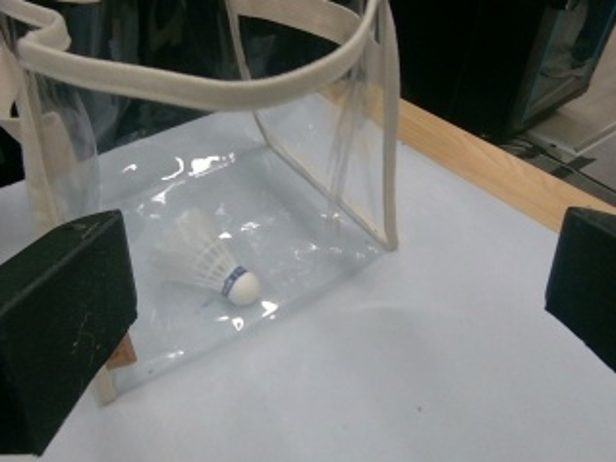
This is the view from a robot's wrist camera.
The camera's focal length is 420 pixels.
the shuttlecock at pixel x=211, y=261 range from camera ... 34.2 cm.
pixel x=559, y=225 distance to camera ... 40.3 cm.
farther object (pixel x=572, y=288 | pixel x=29, y=107) ... Pixel x=29, y=107.
distance between the shuttlecock at pixel x=211, y=261 and pixel x=559, y=225 ... 32.9 cm.
pixel x=333, y=288 / pixel x=379, y=292 distance ... 3.6 cm.
distance from camera to pixel x=192, y=173 ... 45.0 cm.
camera-to-pixel x=379, y=292 distance ... 32.7 cm.
pixel x=501, y=173 camera depth ... 46.1 cm.
